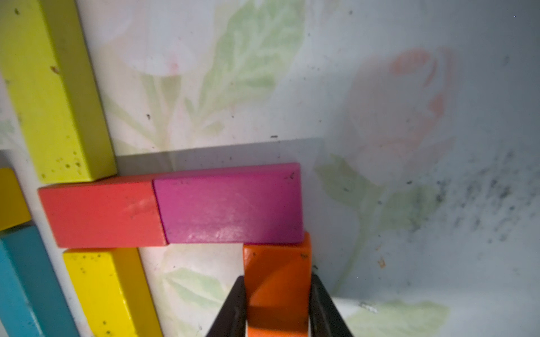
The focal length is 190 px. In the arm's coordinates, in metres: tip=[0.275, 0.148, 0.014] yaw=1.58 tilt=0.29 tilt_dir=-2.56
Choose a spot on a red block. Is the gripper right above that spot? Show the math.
Red block: pixel (99, 212)
Where the gripper would land: (271, 280)
Gap right in the image ≈ -0.074 m
Gap up in the image ≈ 0.036 m
Image right, in the arm's axes = (cos(yaw), sin(yaw)) = (cos(1.58), sin(1.58)) = (-0.009, 1.000)
Image up, in the arm's axes = (-sin(yaw), cos(yaw)) = (-1.000, -0.009)
Move = gap right * image right + gap up * image up = -0.074 * (-0.009, 1.000) + 0.036 * (-1.000, -0.009) = (-0.035, -0.074) m
Goal = tip + move = (0.275, 0.148) + (-0.035, -0.074) = (0.240, 0.074) m
Distance to move = sqrt((-0.035)^2 + (-0.074)^2) = 0.082 m
Lined up (within 0.02 m)? 0.082 >= 0.02, so no
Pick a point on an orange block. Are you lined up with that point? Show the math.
Orange block: pixel (277, 262)
Where the gripper would land: (271, 280)
Gap right in the image ≈ 0.005 m
Gap up in the image ≈ 0.021 m
Image right, in the arm's axes = (cos(yaw), sin(yaw)) = (cos(1.58), sin(1.58)) = (-0.009, 1.000)
Image up, in the arm's axes = (-sin(yaw), cos(yaw)) = (-1.000, -0.009)
Move = gap right * image right + gap up * image up = 0.005 * (-0.009, 1.000) + 0.021 * (-1.000, -0.009) = (-0.021, 0.005) m
Goal = tip + move = (0.275, 0.148) + (-0.021, 0.005) = (0.254, 0.153) m
Distance to move = sqrt((-0.021)^2 + 0.005^2) = 0.022 m
Lined up (within 0.02 m)? 0.022 >= 0.02, so no
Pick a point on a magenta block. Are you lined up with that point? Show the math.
Magenta block: pixel (230, 204)
Where the gripper would land: (271, 280)
Gap right in the image ≈ -0.014 m
Gap up in the image ≈ 0.043 m
Image right, in the arm's axes = (cos(yaw), sin(yaw)) = (cos(1.58), sin(1.58)) = (-0.009, 1.000)
Image up, in the arm's axes = (-sin(yaw), cos(yaw)) = (-1.000, -0.009)
Move = gap right * image right + gap up * image up = -0.014 * (-0.009, 1.000) + 0.043 * (-1.000, -0.009) = (-0.043, -0.014) m
Goal = tip + move = (0.275, 0.148) + (-0.043, -0.014) = (0.232, 0.134) m
Distance to move = sqrt((-0.043)^2 + (-0.014)^2) = 0.045 m
Lined up (within 0.02 m)? 0.045 >= 0.02, so no
